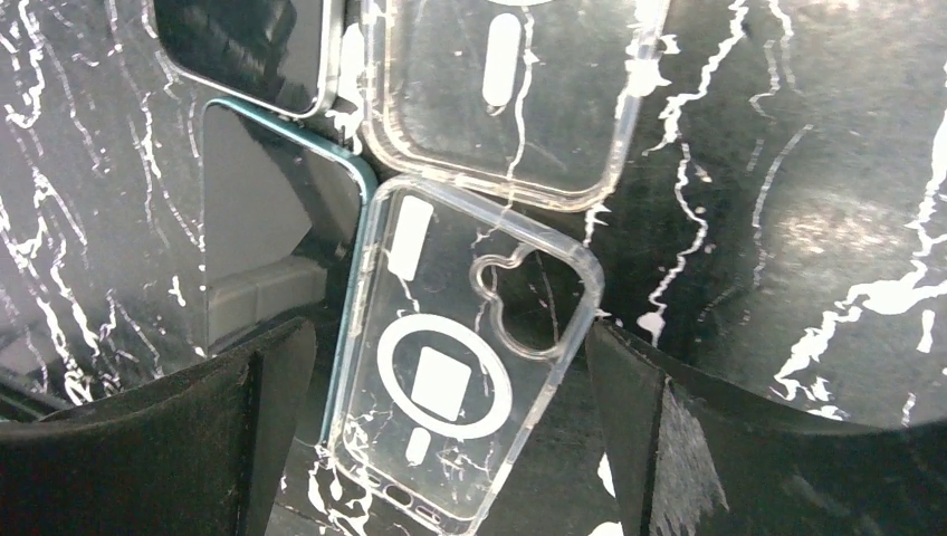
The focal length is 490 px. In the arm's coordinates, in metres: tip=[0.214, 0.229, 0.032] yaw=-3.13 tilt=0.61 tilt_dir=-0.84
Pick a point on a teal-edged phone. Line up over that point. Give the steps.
Teal-edged phone: pixel (269, 222)
Going straight down, the gripper lands at: (474, 303)
Offset right in the picture ≈ -0.084 m
Offset up in the picture ≈ 0.019 m
Picture right, in the arm's axes = (cos(yaw), sin(yaw)) = (cos(-3.13), sin(-3.13)) = (-1.000, -0.012)
Picture up, in the arm's axes = (-sin(yaw), cos(yaw)) = (0.012, -1.000)
Move = offset right × picture right + offset up × picture up = -0.084 × (-1.000, -0.012) + 0.019 × (0.012, -1.000) = (0.084, -0.018) m
New position = tip + move = (0.214, 0.229) + (0.084, -0.018) = (0.298, 0.211) m
Distance to move = √(0.084² + (-0.018)²) = 0.086 m
Already lined up (within 0.02 m)? 0.086 ≥ 0.02, so no
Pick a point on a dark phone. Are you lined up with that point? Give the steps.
Dark phone: pixel (246, 45)
Going straight down, the gripper lands at: (474, 303)
Offset right in the picture ≈ -0.075 m
Offset up in the picture ≈ 0.081 m
Picture right, in the arm's axes = (cos(yaw), sin(yaw)) = (cos(-3.13), sin(-3.13)) = (-1.000, -0.012)
Picture up, in the arm's axes = (-sin(yaw), cos(yaw)) = (0.012, -1.000)
Move = offset right × picture right + offset up × picture up = -0.075 × (-1.000, -0.012) + 0.081 × (0.012, -1.000) = (0.076, -0.080) m
New position = tip + move = (0.214, 0.229) + (0.076, -0.080) = (0.290, 0.149) m
Distance to move = √(0.076² + (-0.080)²) = 0.110 m
Lined up (within 0.02 m)? 0.110 ≥ 0.02, so no
